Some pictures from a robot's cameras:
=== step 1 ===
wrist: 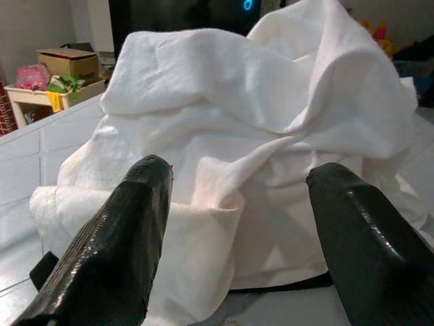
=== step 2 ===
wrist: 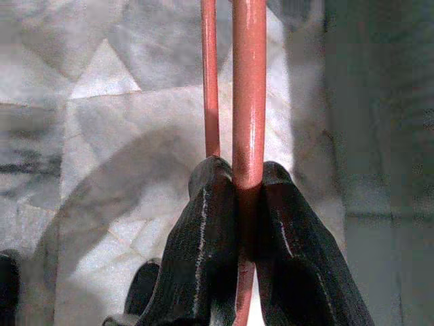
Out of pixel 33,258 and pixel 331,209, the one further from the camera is pixel 331,209.
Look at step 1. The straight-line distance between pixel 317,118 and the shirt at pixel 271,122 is 2 cm.
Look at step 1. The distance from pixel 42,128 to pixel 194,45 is 40 cm.
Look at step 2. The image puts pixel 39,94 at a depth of 65 cm.
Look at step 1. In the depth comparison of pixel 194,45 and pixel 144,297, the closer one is pixel 144,297.
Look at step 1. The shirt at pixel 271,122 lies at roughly 14 cm from the camera.
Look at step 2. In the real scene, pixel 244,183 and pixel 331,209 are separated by 75 cm, point to point.
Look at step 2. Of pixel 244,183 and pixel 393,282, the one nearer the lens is pixel 244,183.
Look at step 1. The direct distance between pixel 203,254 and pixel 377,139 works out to 10 cm.
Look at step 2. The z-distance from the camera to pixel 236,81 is 7 cm.
